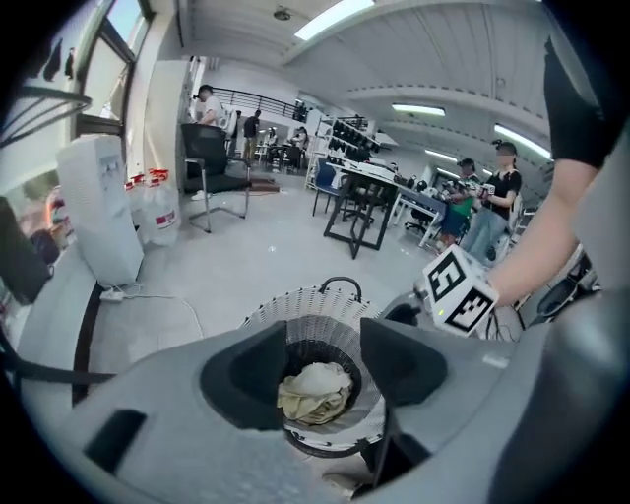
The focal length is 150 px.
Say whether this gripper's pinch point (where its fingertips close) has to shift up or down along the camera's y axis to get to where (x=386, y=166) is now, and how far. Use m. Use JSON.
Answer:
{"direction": "up", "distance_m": 0.725}

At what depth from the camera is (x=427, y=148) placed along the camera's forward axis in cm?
398.8

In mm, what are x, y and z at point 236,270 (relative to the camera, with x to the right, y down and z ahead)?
(-556, 141, 917)

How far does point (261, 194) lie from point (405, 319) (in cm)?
278.9

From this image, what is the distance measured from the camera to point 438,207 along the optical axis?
1.814m

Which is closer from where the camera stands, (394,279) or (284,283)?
(284,283)

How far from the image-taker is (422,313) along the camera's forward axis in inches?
7.01

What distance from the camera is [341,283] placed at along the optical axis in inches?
41.15

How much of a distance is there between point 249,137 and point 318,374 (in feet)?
16.057

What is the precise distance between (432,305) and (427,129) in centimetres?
548.4

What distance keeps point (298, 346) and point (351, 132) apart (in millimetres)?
4295

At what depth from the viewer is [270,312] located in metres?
0.369

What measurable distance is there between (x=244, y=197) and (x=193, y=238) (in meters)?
1.370

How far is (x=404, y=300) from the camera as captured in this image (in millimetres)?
227

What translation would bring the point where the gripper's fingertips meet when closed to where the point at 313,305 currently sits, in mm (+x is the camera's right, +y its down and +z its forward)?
(-28, 132, 359)

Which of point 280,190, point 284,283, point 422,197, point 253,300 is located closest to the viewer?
point 253,300

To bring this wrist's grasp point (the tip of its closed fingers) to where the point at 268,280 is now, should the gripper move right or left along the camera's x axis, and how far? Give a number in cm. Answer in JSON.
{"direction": "left", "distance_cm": 34.3}

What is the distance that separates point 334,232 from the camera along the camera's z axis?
1.812m

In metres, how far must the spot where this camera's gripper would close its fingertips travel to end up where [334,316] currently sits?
0.417

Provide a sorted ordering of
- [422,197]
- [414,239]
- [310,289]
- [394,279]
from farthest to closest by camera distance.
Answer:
[414,239] → [422,197] → [394,279] → [310,289]

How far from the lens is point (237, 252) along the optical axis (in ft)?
3.501

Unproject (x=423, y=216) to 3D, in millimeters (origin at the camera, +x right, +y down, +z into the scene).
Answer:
(2108, -674, 2627)

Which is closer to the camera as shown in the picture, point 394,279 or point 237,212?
point 394,279

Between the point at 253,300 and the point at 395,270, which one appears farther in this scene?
the point at 395,270

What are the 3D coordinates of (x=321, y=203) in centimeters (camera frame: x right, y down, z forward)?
(3.2, -90.0, 283.1)

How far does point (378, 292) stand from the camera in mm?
1066

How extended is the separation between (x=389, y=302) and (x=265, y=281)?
0.882m
